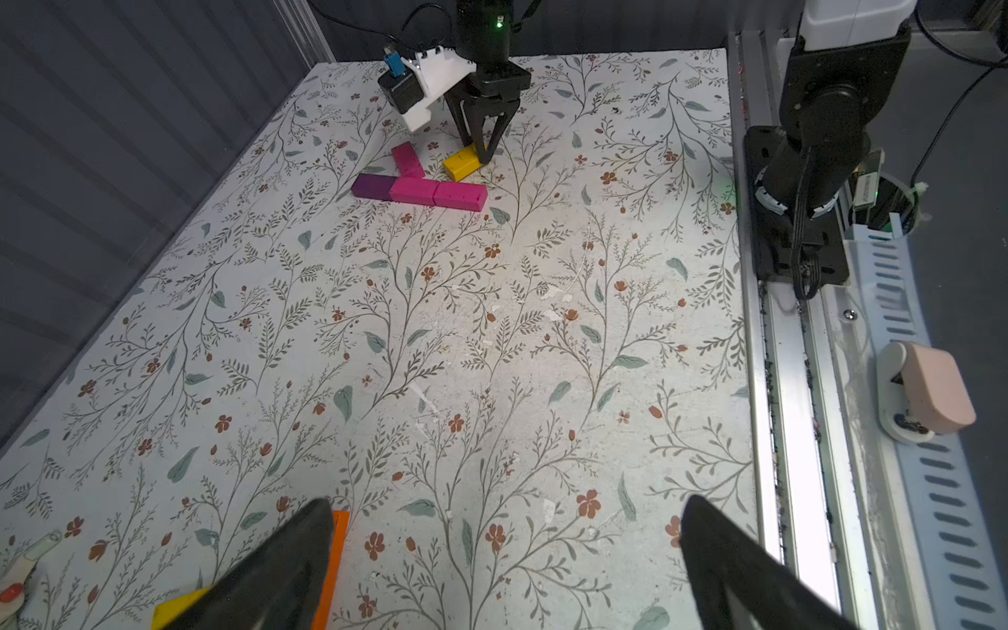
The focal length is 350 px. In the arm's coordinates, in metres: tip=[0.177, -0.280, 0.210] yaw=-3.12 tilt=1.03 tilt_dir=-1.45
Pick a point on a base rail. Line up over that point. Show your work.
Base rail: at (790, 382)
Going straight down, the gripper lands at: (549, 533)
Gap right in the picture ≈ 0.200 m
Gap up in the picture ≈ 0.096 m
Picture right, in the arm's axes = (cos(yaw), sin(yaw)) = (cos(-3.12), sin(-3.12)) = (-1.000, -0.022)
Picture up, in the arm's axes = (-sin(yaw), cos(yaw)) = (0.022, -1.000)
Move = gap right * picture right + gap up * picture up = 0.200 * (-1.000, -0.022) + 0.096 * (0.022, -1.000) = (-0.198, -0.100) m
Target = tip + move = (0.177, -0.280) + (-0.198, -0.100) = (-0.021, -0.380) m
Length of the move = sqrt((-0.198)^2 + (-0.100)^2) = 0.222 m
Lined up before moving (within 0.02 m)? 0.222 >= 0.02, so no
